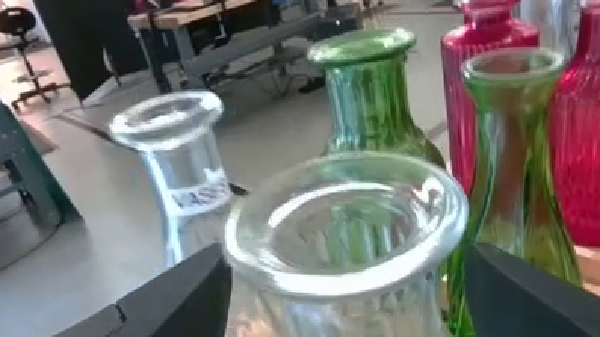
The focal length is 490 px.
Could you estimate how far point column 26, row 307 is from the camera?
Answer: 2.17 m
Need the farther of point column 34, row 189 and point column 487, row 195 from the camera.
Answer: point column 34, row 189
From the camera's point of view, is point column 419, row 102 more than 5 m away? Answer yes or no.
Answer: no
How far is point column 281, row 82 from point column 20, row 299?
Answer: 2.82 m
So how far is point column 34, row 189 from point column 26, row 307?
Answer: 0.79 m
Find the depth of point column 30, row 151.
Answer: 2.66 m
